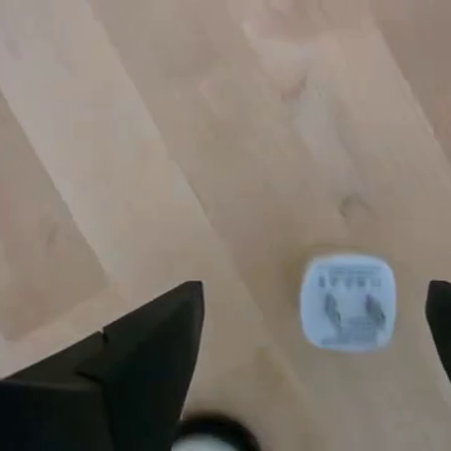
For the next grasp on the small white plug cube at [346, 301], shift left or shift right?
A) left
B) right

B

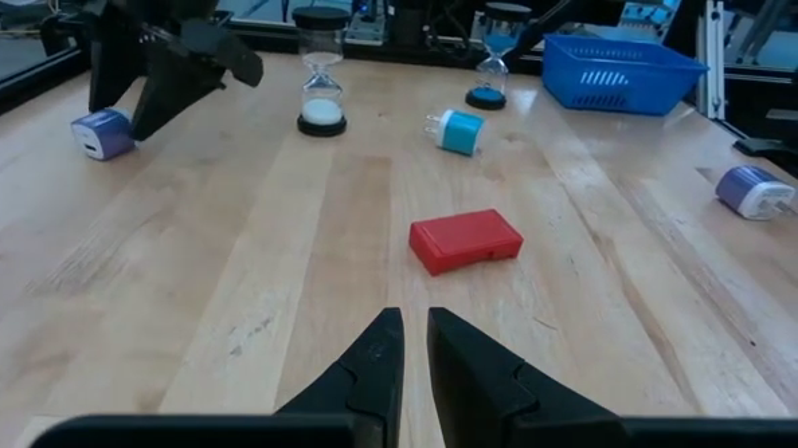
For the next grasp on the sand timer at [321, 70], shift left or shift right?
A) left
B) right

A

